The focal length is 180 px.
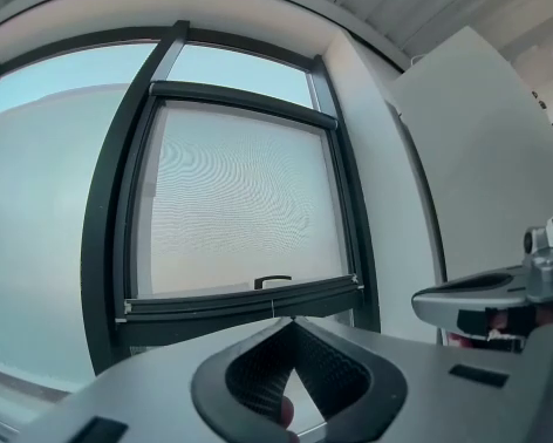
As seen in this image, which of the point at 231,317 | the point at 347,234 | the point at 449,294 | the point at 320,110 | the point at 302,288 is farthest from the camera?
the point at 320,110

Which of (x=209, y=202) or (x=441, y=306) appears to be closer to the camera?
(x=441, y=306)

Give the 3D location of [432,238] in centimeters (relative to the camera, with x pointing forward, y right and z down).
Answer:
(43.7, 49.1, 4.6)

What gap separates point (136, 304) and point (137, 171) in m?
0.39

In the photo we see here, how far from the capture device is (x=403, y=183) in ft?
1.76

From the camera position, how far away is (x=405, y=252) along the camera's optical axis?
0.52 m

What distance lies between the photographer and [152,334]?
37.8 cm

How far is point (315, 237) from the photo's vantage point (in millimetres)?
719

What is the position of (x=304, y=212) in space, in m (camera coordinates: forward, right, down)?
(0.732, 0.114, -0.038)

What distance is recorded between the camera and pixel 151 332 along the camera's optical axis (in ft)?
1.24

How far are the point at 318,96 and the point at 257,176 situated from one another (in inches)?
29.95

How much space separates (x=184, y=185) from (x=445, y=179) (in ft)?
2.75

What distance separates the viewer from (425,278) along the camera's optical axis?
1.433 feet

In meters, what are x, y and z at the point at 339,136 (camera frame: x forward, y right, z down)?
(0.813, 0.305, -0.430)

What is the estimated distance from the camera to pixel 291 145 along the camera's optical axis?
0.81 metres

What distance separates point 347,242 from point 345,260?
82mm

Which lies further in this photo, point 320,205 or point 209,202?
point 320,205

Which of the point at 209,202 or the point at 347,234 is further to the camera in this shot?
the point at 347,234

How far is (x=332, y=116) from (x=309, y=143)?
193 millimetres

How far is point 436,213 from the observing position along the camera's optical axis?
0.45 m

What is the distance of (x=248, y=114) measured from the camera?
0.73 metres

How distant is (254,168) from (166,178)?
329 mm

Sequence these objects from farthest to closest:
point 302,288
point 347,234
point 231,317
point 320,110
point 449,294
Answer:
point 320,110, point 347,234, point 302,288, point 231,317, point 449,294
